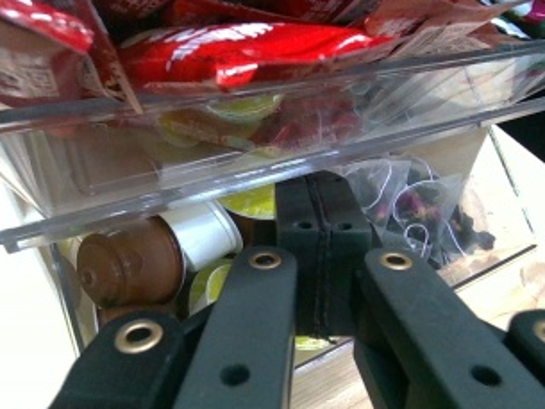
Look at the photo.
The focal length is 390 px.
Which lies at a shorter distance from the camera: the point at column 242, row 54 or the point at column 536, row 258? the point at column 242, row 54
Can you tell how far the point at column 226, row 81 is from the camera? 43 mm
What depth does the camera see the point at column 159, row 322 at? 63 mm
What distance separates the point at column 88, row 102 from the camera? 62 mm
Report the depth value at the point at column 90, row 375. 52 mm
